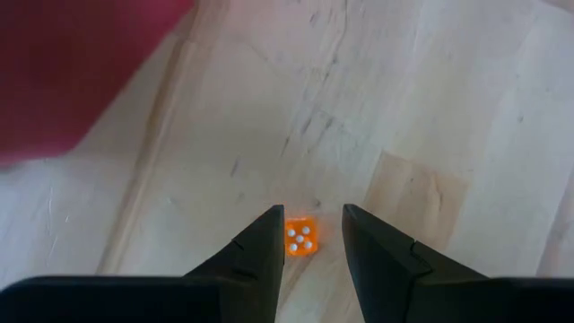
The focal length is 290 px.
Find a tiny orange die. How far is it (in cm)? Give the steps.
Position in the image: (300, 237)
Edge pixels: (301, 217), (301, 256)
Span in the image = 256 − 217 = 39 px
Physical span ≈ 1.6 cm
Depth = focal length × physical span / span in the image = 290 × 1.6 / 39 = 11.9 cm
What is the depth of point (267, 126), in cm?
12.9
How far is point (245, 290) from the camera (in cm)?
4.7
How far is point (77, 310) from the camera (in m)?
0.04
